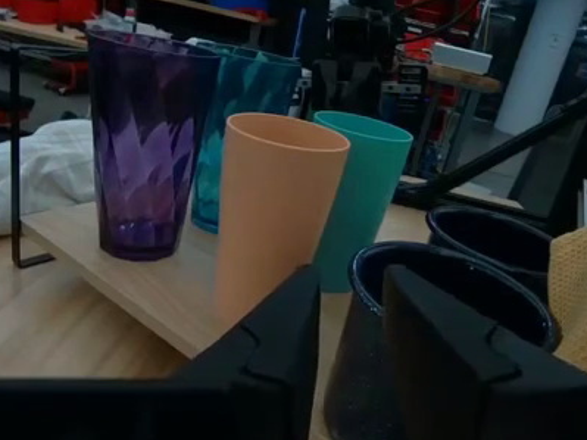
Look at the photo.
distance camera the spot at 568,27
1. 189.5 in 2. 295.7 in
1
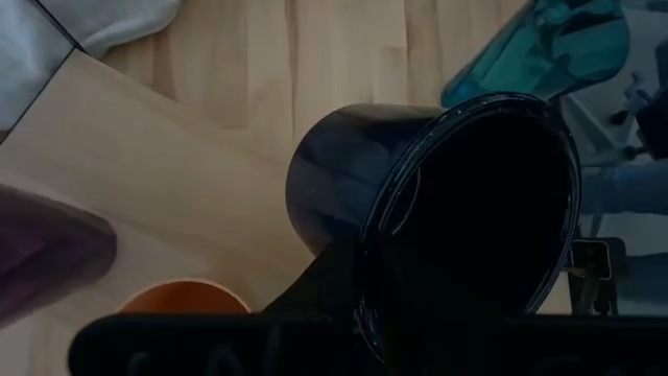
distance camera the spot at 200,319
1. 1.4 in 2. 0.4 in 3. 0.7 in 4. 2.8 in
1
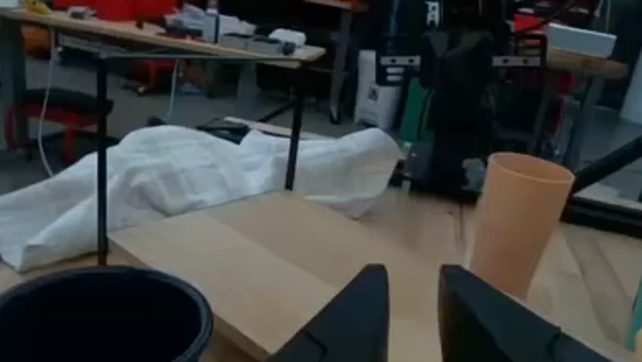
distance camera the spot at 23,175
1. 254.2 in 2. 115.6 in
2
